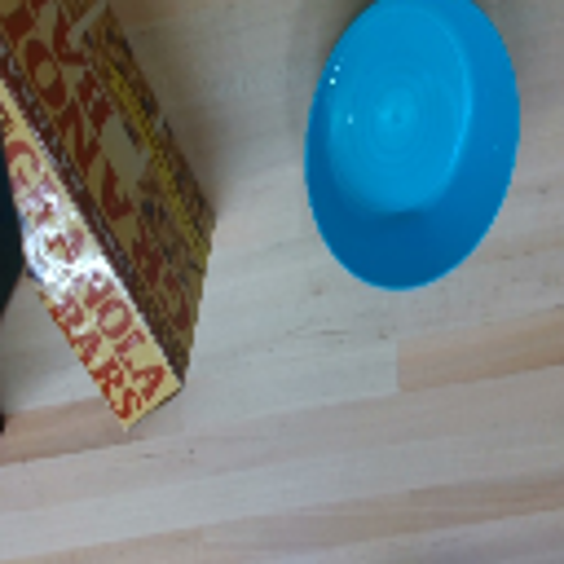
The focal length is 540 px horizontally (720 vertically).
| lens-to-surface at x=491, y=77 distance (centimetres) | 29.2 |
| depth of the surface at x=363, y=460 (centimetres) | 41.8 |
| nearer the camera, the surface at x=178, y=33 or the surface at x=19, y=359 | surface at x=178, y=33 |
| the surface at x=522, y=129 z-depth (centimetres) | 32.4 |
